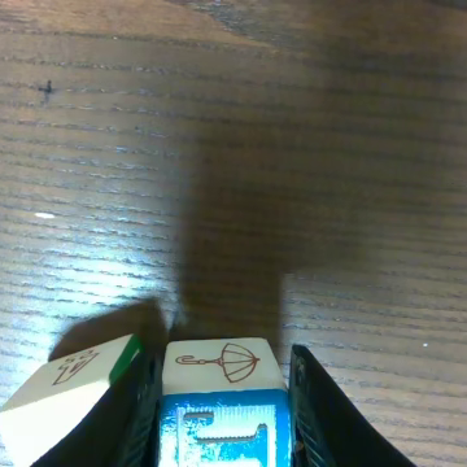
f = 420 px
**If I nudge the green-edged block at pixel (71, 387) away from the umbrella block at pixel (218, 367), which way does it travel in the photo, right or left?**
left

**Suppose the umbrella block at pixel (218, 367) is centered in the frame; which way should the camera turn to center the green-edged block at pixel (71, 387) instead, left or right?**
left

